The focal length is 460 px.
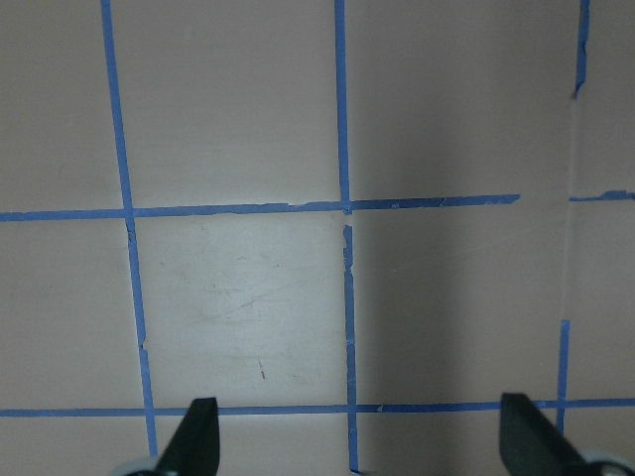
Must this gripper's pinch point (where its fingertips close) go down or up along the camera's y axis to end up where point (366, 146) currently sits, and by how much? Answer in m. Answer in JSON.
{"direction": "up", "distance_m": 0.157}

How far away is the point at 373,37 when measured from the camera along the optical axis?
469 millimetres

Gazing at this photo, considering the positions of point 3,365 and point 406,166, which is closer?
point 406,166

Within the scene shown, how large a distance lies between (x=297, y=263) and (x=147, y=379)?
22.7cm

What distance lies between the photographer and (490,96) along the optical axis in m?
0.476

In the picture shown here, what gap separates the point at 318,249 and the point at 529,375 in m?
0.282

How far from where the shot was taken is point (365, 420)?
1.781 feet

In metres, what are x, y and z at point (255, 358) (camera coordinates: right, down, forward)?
(-0.075, 0.138, 0.534)

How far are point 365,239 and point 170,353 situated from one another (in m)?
0.263

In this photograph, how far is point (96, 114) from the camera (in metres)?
0.491

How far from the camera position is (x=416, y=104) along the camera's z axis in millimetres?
479

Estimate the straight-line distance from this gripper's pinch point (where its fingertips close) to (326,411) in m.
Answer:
0.408

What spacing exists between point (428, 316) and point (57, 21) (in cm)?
50.6

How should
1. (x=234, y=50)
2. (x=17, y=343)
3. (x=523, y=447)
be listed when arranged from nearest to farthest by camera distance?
(x=523, y=447) → (x=234, y=50) → (x=17, y=343)

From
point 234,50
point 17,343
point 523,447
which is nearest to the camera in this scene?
point 523,447

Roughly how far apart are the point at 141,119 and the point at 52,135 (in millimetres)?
100

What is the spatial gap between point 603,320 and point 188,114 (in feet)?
1.671

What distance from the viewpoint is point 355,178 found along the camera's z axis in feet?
1.622

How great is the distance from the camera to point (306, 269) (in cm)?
51.3

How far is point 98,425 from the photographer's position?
0.554m

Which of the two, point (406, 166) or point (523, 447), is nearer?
point (523, 447)

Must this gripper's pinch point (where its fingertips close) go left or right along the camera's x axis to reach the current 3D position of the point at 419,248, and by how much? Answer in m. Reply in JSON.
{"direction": "right", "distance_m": 0.096}

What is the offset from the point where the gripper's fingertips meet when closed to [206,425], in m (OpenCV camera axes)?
(-0.045, -0.004, -0.028)

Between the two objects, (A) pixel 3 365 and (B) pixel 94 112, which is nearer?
(B) pixel 94 112

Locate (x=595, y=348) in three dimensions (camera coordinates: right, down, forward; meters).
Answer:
(0.312, 0.123, 0.519)

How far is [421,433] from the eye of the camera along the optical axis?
0.544 m

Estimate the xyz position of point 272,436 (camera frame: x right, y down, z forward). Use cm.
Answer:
(-5.7, 23.6, 55.0)
